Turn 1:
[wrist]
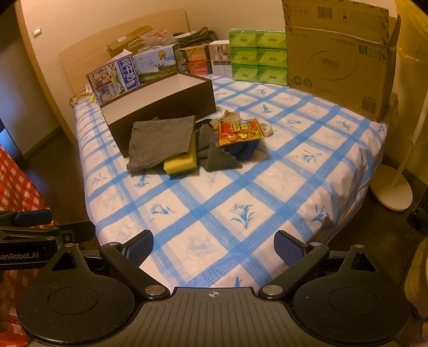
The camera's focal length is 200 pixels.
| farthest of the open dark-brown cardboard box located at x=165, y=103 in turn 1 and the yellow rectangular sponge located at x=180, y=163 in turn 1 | the open dark-brown cardboard box |
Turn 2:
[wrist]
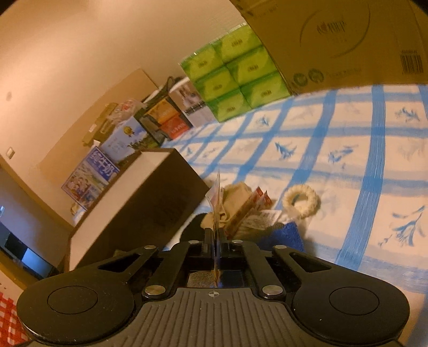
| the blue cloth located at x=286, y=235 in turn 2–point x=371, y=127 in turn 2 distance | 25.1 cm |
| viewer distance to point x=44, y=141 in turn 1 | 219.3 cm |
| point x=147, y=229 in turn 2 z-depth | 34.4 cm |
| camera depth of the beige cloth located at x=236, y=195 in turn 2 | 32.6 cm |
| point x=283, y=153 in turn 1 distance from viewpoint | 45.6 cm |
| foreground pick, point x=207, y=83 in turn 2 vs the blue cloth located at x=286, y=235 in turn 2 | the blue cloth located at x=286, y=235 in turn 2 |
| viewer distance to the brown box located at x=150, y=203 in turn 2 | 34.1 cm |
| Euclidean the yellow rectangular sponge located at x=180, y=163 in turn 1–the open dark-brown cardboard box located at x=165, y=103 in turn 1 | 22.0 cm |
